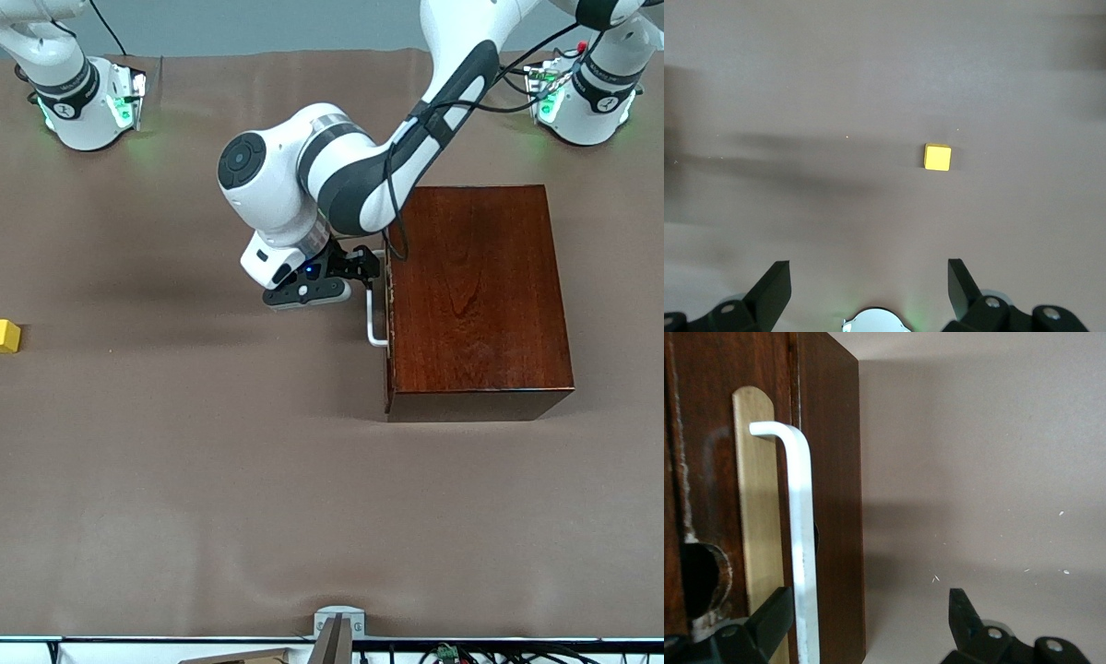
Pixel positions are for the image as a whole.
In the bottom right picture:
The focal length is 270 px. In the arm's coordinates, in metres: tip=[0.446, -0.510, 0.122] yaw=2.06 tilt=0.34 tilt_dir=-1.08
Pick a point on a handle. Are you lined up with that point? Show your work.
Handle: pixel (800, 540)
Where the gripper would land: (918, 547)
Gap right in the image ≈ -0.031 m
Gap up in the image ≈ 0.042 m
Image right, in the arm's axes = (cos(yaw), sin(yaw)) = (cos(2.06), sin(2.06)) = (-0.470, 0.883)
Image up, in the arm's axes = (-sin(yaw), cos(yaw)) = (-0.883, -0.470)
Move = gap right × image right + gap up × image up = -0.031 × (-0.470, 0.883) + 0.042 × (-0.883, -0.470) = (-0.023, -0.047) m
New position = tip + move = (0.446, -0.510) + (-0.023, -0.047) = (0.423, -0.557) m
Distance to move = √((-0.023)² + (-0.047)²) = 0.052 m
Lined up (within 0.02 m)? 0.052 ≥ 0.02, so no
